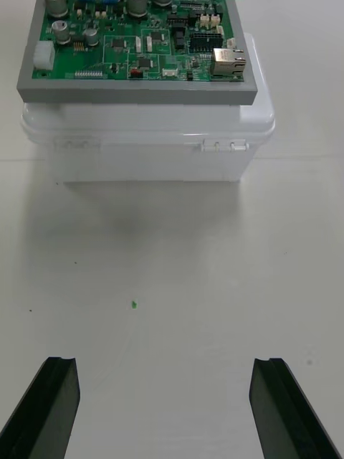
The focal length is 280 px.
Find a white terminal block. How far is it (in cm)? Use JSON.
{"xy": [44, 54], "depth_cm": 21.9}
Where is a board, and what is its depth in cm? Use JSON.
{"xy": [116, 51], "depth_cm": 23.7}
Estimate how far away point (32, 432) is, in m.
0.073
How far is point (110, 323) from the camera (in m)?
0.302
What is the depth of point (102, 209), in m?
0.354
